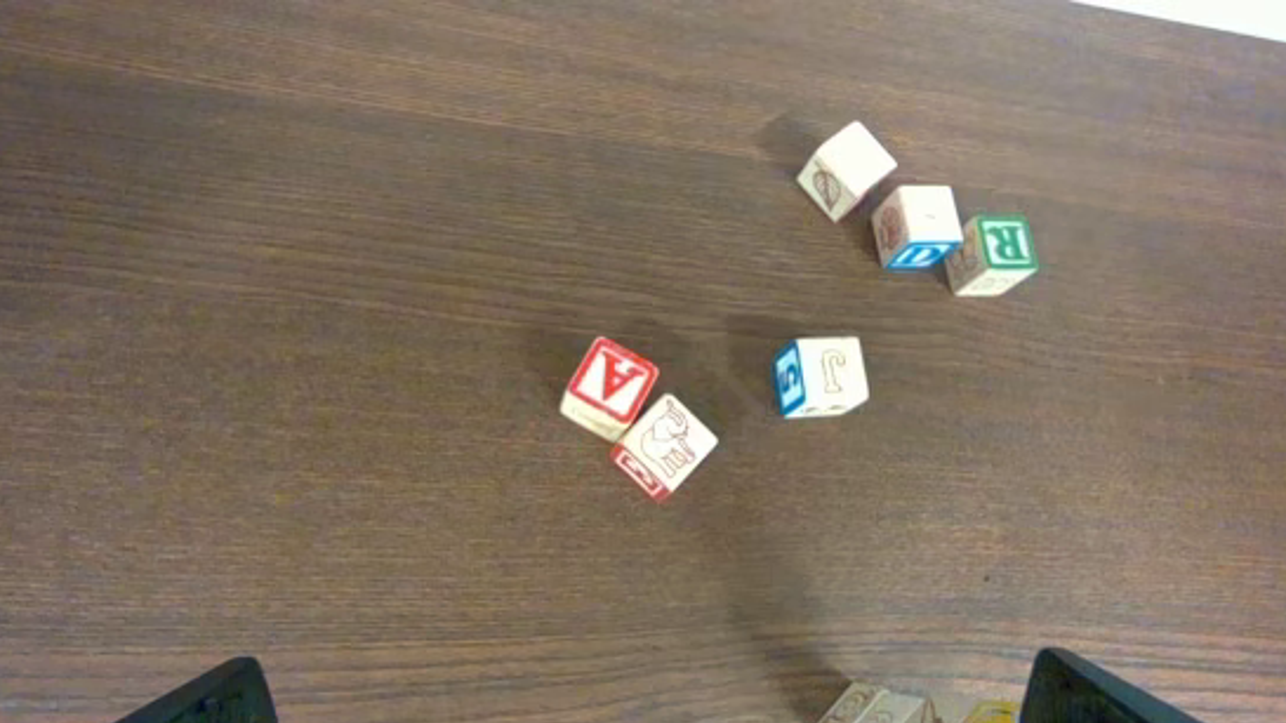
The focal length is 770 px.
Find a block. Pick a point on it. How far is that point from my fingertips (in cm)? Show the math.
Where the fingertips would meet: at (647, 697), depth ≈ 9.5 cm
Block: at (849, 166), depth ≈ 37.5 cm
Ahead = object depth - fingertip depth = 37.5 - 9.5 = 28.0 cm
Right of the fingertips ≈ 9.6 cm
Down from the fingertips ≈ -16.2 cm
Total distance = sqrt(ahead^2 + right^2 + down^2) = sqrt(28.0^2 + 9.6^2 + (-16.2)^2) = 33.7 cm
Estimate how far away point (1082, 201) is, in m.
0.443
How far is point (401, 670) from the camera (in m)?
0.301
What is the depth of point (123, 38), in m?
0.346
